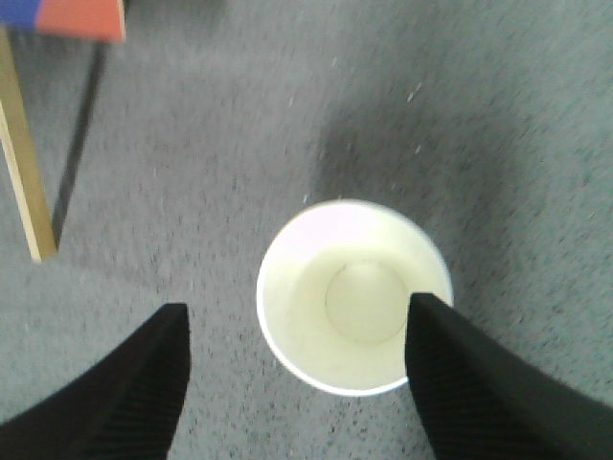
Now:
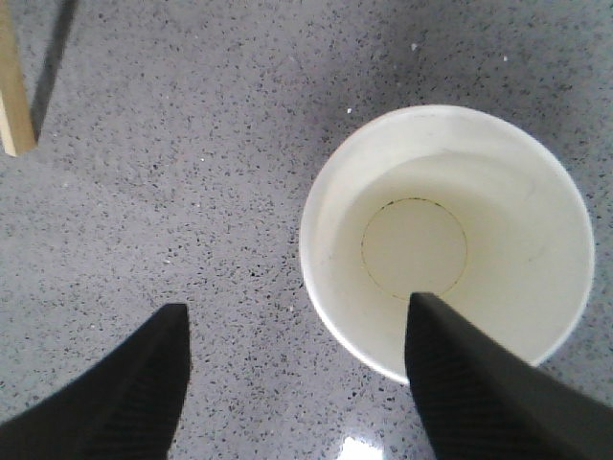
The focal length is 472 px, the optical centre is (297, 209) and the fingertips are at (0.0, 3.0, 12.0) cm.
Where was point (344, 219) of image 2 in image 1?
[298, 283]
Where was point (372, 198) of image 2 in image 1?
[325, 264]
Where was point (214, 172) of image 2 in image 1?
[202, 257]
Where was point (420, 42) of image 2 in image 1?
[352, 144]
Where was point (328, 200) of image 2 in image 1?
[278, 271]
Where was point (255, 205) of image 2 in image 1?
[238, 280]
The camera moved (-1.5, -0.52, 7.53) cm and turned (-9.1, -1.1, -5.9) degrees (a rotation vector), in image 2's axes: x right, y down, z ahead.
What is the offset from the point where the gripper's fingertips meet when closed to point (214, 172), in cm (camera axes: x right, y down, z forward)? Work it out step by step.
Match in image 1: (202, 257)
Lens distortion: small
Corrected for the turn = (202, 257) rotated by (9.1, 1.1, 5.9) degrees = (211, 172)
Parallax in x = 211 − 214 = -3 px, too small to triangulate
Depth ≈ 30.0 cm
Right of the camera = (x − centre x) × depth / focal length = (214 − 297) × 30.0 / 472 = -5.3 cm
Down from the camera = (y − centre y) × depth / focal length = (172 − 209) × 30.0 / 472 = -2.4 cm
Offset = (right, down, depth) − fingertips = (-5.3, -2.4, 30.0) − (0.0, 3.0, 12.0) = (-5.3, -5.4, 18.0) cm
Between the fingers? no
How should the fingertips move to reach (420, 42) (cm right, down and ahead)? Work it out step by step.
Match in image 1: (352, 144)
Lens distortion: small
Corrected for the turn = (352, 144) rotated by (9.1, 1.1, 5.9) degrees = (374, 72)
Parallax in x = 374 − 420 = -46 px
Pixels from centre = 374 − 297 = 77 px
Depth = (focal length × move right − pixels from centre × move ahead) / parallax = (472 × (-1.5) − 77 × 7.53) / (-46) = (-708 − 579.81) / (-46) = -1287.81 / (-46) = 28.0 cm
Right of the camera = (x − centre x) × depth / focal length = (420 − 297) × 28.0 / 472 = 7.3 cm
Down from the camera = (y − centre y) × depth / focal length = (42 − 209) × 28.0 / 472 = -9.9 cm
Offset = (right, down, depth) − fingertips = (7.3, -9.9, 28.0) − (0.0, 3.0, 12.0) = (7.3, -12.9, 16.0) cm
Between the fingers? no
